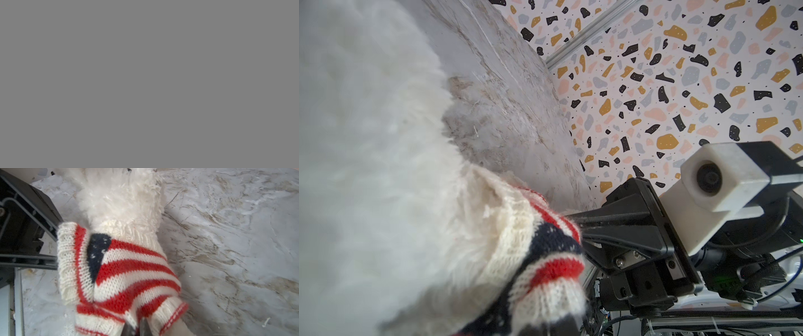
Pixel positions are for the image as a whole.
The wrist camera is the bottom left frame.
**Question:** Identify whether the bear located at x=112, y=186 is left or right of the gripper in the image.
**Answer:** Left

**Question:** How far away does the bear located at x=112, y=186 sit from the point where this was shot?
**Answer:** 15 centimetres

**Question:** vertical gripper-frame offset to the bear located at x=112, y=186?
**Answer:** Up 7 centimetres

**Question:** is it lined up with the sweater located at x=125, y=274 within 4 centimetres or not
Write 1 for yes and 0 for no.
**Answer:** 1

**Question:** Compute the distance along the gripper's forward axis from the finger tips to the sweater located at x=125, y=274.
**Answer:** 2 centimetres

